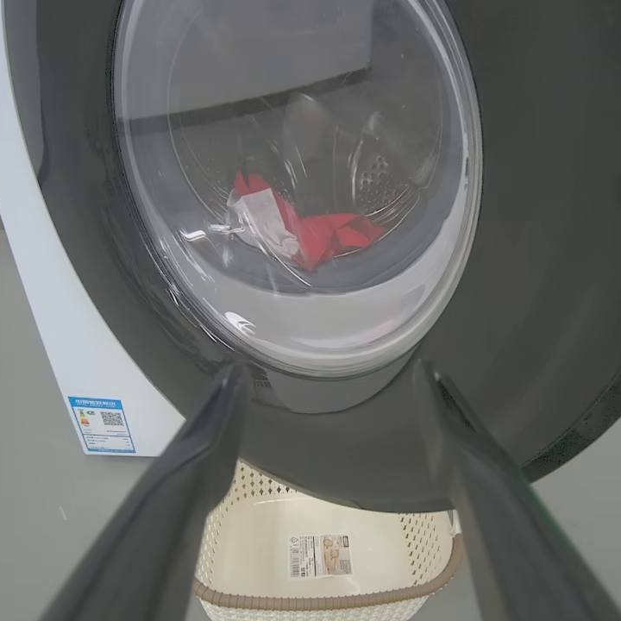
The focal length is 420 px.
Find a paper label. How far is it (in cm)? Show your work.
Position in the image: (316, 550)
Edges: (289, 557), (349, 555)
Span in the image = √((349 − 289)² + (557 − 555)²) = 60 px
Physical span ≈ 7.6 cm
Distance from the camera = focal length × physical span / span in the image = 420 × 7.6 / 60 = 53.2 cm
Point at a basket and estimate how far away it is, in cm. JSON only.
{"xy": [279, 533], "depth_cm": 54.0}
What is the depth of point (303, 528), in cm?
55.2
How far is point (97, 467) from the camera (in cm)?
56.4
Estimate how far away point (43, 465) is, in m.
0.545
